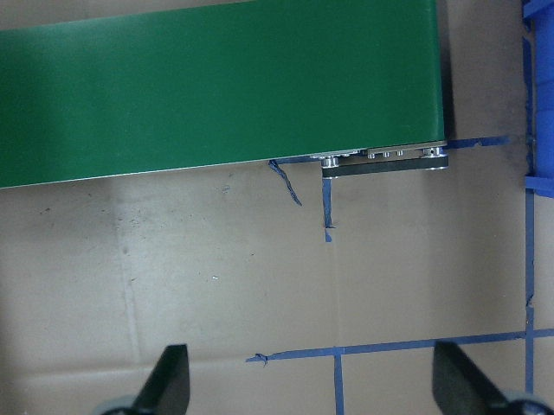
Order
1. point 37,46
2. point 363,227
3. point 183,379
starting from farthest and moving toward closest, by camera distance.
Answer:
point 363,227, point 37,46, point 183,379

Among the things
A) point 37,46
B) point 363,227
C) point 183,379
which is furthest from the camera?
point 363,227

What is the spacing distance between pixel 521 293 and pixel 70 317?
1.806ft

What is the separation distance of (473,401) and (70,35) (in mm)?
433

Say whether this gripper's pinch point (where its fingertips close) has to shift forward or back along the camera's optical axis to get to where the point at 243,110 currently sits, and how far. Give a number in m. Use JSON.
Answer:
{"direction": "forward", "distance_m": 0.232}

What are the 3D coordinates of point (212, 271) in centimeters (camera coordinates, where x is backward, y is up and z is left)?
(-48.5, -7.8, 8.0)

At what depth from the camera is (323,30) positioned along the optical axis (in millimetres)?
384

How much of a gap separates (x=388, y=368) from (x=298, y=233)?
204mm

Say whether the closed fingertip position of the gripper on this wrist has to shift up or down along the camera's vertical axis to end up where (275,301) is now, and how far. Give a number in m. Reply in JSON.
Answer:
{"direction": "down", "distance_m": 0.056}

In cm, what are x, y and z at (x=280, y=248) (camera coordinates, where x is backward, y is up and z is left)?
(-48.2, -4.9, -0.1)

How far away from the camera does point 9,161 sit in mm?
398

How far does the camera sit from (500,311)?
49.1 cm

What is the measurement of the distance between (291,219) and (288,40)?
0.646 feet

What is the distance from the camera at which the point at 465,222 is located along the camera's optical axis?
1.567 feet

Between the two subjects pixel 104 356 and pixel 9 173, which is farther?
pixel 104 356

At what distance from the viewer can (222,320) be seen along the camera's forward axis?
0.49 m

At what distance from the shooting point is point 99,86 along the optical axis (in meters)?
0.39

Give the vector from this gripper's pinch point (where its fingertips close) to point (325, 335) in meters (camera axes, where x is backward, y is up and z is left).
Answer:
(-0.334, -0.099, -0.045)

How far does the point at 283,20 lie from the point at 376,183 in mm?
207

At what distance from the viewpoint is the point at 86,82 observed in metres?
0.39

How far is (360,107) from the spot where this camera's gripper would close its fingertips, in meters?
0.29

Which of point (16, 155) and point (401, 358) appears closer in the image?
point (16, 155)

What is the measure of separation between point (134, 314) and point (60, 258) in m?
0.11

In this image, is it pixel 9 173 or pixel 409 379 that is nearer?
pixel 9 173

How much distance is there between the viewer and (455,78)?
45.7cm

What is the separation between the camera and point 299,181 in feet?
1.55

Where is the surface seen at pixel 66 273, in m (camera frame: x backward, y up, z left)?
(-0.484, -0.080, 0.256)
